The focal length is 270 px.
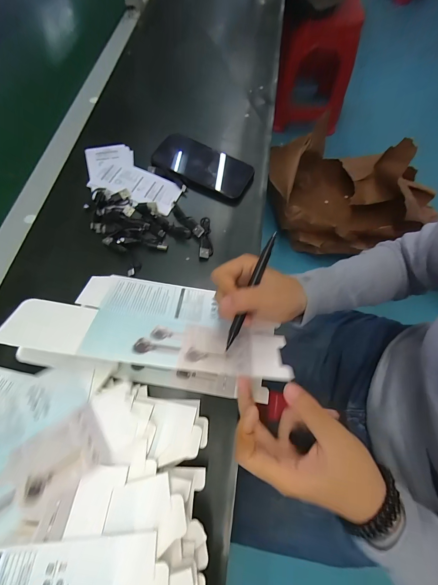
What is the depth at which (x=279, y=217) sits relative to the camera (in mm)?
1123

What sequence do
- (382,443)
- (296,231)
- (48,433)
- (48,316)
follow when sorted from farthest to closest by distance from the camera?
(296,231) → (382,443) → (48,316) → (48,433)

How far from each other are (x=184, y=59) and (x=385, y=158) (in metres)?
0.955

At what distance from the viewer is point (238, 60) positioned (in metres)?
0.516

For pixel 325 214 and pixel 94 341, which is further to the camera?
pixel 325 214

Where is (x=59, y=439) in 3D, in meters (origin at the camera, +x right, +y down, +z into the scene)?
(-0.138, 0.126, 0.239)

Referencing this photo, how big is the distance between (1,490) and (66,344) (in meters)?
0.116

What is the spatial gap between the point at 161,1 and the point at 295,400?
0.671 meters

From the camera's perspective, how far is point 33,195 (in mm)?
370

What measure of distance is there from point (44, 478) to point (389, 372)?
16.12 inches

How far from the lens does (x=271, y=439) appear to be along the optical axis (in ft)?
0.772

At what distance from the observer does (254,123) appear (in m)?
0.470

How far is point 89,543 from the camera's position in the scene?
0.641 ft

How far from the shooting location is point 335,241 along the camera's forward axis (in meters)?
1.145

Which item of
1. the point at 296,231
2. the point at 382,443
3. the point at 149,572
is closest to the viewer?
the point at 149,572

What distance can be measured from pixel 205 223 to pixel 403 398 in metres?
0.331

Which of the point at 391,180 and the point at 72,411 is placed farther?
the point at 391,180

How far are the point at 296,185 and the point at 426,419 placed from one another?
1273mm

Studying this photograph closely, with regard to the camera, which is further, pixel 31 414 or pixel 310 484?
pixel 31 414

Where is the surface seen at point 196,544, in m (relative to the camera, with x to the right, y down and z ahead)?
(-0.017, 0.189, 0.208)

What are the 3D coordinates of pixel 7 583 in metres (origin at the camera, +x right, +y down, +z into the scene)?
(-0.139, 0.191, 0.184)

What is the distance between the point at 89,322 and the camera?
27.8cm

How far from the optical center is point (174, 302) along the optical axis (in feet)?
1.040
